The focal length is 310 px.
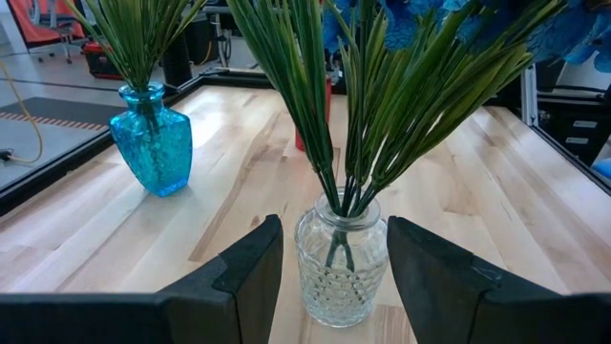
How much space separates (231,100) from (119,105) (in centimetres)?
275.6

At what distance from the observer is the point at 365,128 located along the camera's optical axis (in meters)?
0.139

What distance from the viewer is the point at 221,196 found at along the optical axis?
38.4cm

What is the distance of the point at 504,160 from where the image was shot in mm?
483

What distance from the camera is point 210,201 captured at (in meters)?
0.375

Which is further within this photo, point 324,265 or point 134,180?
point 134,180

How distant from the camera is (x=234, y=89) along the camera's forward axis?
0.746m

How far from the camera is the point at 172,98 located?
2.117 ft

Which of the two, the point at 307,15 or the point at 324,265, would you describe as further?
the point at 324,265

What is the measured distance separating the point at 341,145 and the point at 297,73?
1.292 feet

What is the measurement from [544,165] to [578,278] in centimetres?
24.2

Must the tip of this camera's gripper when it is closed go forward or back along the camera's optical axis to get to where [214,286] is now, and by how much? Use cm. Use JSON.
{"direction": "back", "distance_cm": 4.9}

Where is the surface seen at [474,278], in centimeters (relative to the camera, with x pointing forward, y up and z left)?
(6.3, -2.1, -3.4)

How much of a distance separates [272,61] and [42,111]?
352.4cm

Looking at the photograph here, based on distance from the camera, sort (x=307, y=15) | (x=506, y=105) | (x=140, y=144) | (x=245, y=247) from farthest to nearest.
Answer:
(x=506, y=105) > (x=140, y=144) > (x=307, y=15) > (x=245, y=247)

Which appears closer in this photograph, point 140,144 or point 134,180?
point 140,144

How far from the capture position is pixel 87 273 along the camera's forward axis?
0.912 ft

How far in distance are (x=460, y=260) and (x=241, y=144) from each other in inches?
18.18

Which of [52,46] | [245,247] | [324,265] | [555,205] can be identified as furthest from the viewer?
[52,46]

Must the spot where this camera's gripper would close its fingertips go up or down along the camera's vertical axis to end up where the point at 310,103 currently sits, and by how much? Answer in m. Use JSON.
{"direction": "up", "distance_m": 0.048}

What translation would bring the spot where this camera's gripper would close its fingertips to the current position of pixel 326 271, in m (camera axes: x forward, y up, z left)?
(0.091, -0.044, -0.001)

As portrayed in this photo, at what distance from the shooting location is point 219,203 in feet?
1.221

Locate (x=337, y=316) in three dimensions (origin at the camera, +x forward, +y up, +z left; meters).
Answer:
(0.230, -0.106, -0.022)

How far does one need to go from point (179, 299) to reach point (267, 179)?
15.10 inches

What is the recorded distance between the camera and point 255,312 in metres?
0.072

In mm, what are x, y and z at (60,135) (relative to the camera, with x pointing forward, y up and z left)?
(2356, 305, 1908)

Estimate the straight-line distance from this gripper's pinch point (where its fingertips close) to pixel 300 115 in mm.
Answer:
50
